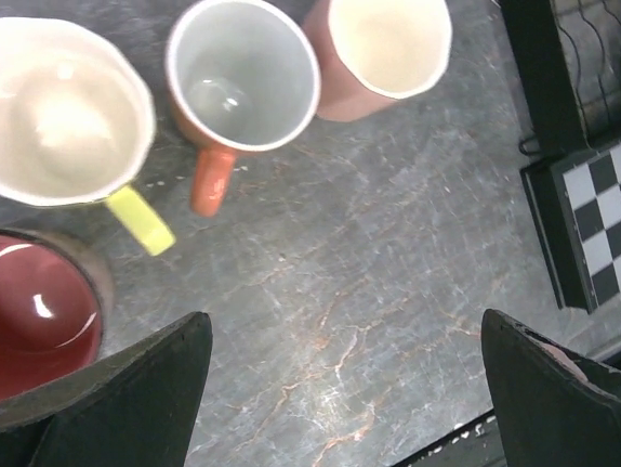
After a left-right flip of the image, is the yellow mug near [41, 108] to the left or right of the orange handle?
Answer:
right
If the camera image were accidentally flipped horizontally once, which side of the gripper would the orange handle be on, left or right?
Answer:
right
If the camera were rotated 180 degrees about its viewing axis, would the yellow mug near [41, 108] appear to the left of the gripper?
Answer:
no
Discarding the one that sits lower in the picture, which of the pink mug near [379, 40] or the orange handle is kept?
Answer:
the pink mug
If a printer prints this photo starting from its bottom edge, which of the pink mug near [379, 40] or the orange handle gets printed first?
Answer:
the orange handle
